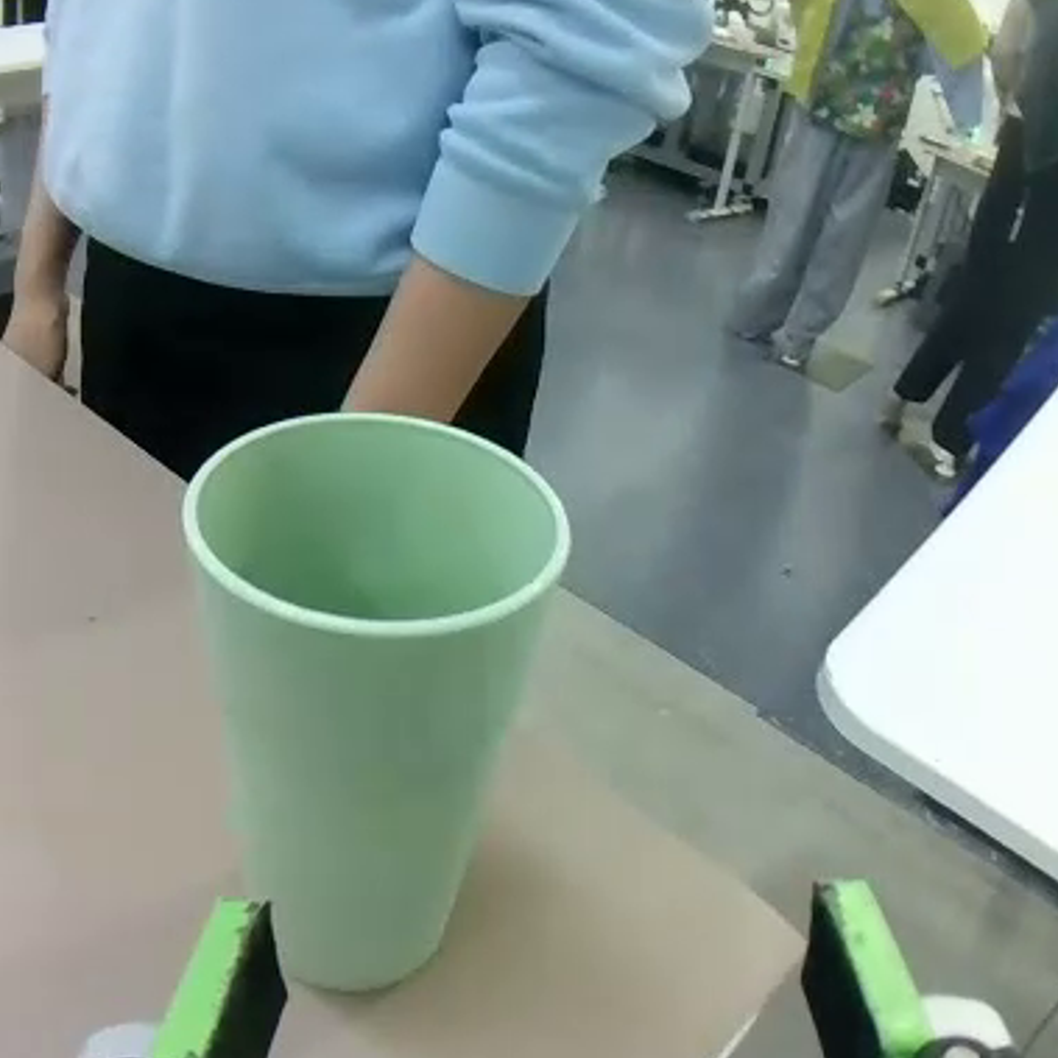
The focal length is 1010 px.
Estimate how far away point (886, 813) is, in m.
1.559
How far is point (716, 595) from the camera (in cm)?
200.8
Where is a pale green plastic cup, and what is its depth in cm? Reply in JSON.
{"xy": [381, 556], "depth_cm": 27.7}
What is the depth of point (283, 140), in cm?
46.2
